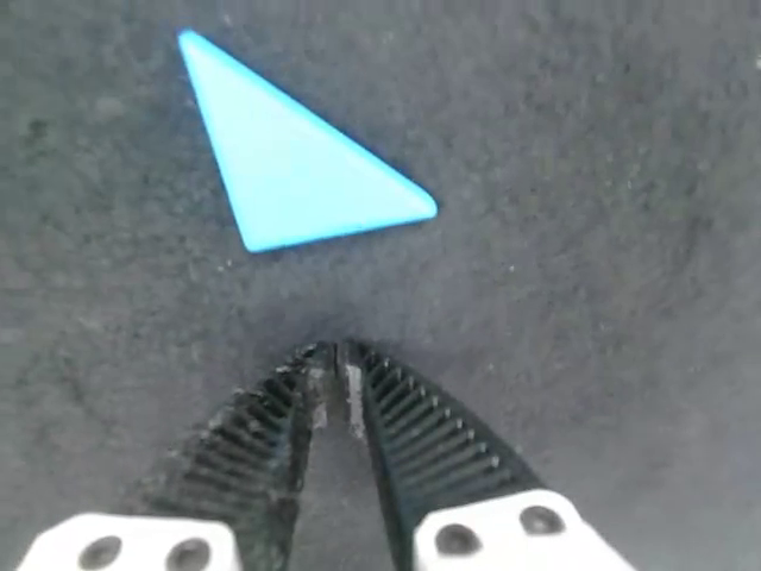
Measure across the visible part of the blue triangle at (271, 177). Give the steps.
Real size ≈ 2.9 cm
Edge pixels: (238, 226), (315, 114)
Size in pixels = √((315 - 238)² + (226 - 114)²) = 136 px
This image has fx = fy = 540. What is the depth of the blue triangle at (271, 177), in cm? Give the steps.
Distance from the camera = focal length × real size / size in pixels = 540 × 2.9 / 136 = 11.5 cm
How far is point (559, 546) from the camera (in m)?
0.073
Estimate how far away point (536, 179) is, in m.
0.123
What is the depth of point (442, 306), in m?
0.135
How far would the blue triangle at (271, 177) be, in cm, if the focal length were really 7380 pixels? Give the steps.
Distance from the camera = focal length × real size / size in pixels = 7380 × 2.9 / 136 = 157.4 cm
